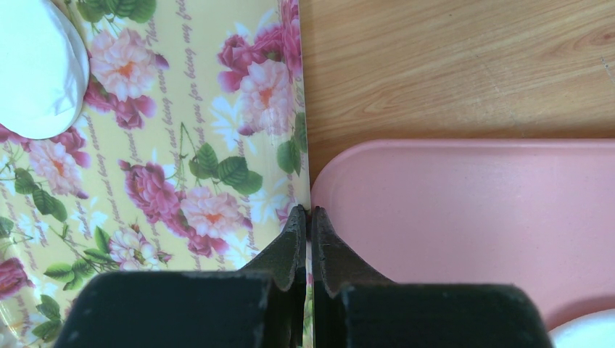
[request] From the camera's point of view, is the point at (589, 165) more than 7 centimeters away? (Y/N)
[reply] Y
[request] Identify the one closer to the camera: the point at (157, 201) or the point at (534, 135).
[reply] the point at (534, 135)
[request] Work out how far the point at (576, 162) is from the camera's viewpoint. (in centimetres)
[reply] ~13.1 centimeters
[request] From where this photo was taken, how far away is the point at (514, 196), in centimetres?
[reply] ~14.1 centimeters
